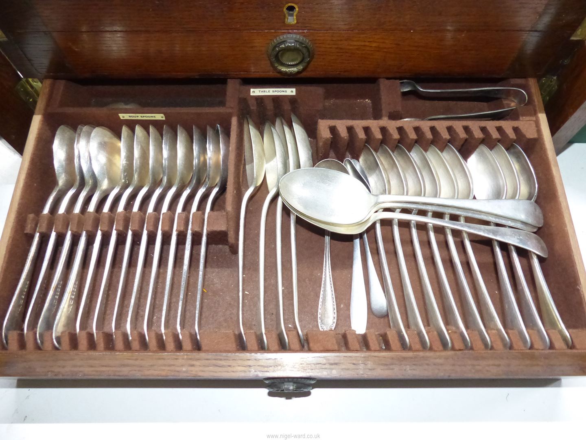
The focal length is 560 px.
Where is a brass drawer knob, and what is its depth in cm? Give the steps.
Pixel: (290, 53)
Opposite edges: (267, 56), (313, 51)
Span in the image = √((313 - 267)² + (56 - 51)²) = 46 px
Actual span ≈ 3.8 cm
Depth = focal length · actual span / span in the image = 560 · 3.8 / 46 = 46.3 cm
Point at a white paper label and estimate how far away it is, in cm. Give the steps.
Pixel: (141, 115)
Opposite edges: (118, 115), (164, 116)
Span in the image = √((164 - 118)² + (116 - 115)²) = 46 px
Actual span ≈ 4.0 cm
Depth = focal length · actual span / span in the image = 560 · 4.0 / 46 = 48.7 cm
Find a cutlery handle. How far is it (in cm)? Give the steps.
Pixel: (474, 229)
Opposite edges: (374, 213), (544, 243)
Span in the image = √((544 - 374)² + (243 - 213)²) = 173 px
Actual span ≈ 13.4 cm
Depth = focal length · actual span / span in the image = 560 · 13.4 / 173 = 43.4 cm
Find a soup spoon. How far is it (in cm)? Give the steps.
Pixel: (374, 203)
Opposite edges: (279, 188), (541, 216)
Span in the image = √((541 - 279)² + (216 - 188)²) = 263 px
Actual span ≈ 20.9 cm
Depth = focal length · actual span / span in the image = 560 · 20.9 / 263 = 44.5 cm
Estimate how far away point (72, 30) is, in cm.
44.4
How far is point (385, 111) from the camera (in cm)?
48.1
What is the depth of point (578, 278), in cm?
41.5
